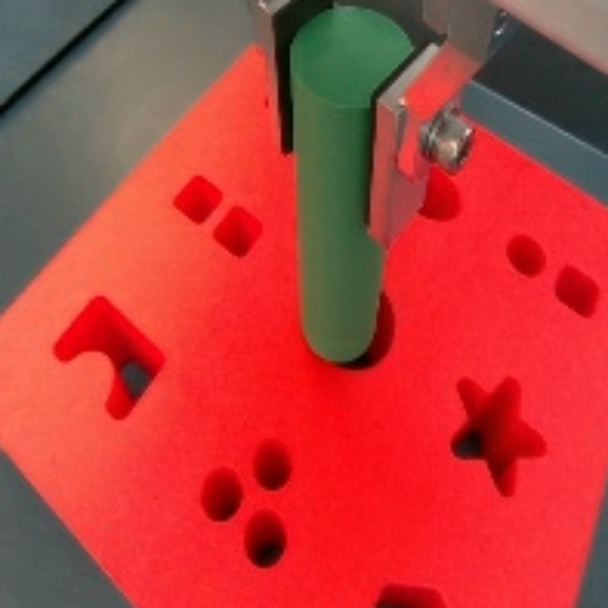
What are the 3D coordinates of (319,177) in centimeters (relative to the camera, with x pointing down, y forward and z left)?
(-2.6, 13.1, -0.4)

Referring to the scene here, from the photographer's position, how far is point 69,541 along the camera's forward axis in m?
0.219

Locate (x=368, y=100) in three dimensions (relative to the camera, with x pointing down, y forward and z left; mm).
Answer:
(-37, 114, -16)

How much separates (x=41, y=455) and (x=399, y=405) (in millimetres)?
135

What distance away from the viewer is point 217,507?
19.1 cm

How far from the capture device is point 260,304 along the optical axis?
0.207 m

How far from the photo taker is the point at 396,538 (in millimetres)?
173

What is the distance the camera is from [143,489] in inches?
6.99

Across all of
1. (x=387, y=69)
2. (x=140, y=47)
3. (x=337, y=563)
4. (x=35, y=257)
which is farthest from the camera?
(x=140, y=47)

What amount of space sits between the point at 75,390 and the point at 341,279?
0.111 metres

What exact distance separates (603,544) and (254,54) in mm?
257

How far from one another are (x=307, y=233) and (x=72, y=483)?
0.110m

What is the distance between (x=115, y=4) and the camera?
0.361 m

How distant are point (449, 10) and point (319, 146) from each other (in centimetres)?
4.0

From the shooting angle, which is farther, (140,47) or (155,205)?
(140,47)

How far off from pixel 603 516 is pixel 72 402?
23.7 cm

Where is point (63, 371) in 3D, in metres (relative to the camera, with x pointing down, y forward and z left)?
(0.020, 0.194, 0.095)

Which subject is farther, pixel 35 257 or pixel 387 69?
pixel 35 257

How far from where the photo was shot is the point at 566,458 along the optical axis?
184mm

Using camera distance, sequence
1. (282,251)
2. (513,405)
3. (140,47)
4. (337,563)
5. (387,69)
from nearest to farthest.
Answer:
(387,69), (337,563), (513,405), (282,251), (140,47)

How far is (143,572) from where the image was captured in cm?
16.7

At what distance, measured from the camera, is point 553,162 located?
1.016 ft

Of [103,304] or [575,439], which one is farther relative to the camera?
[103,304]
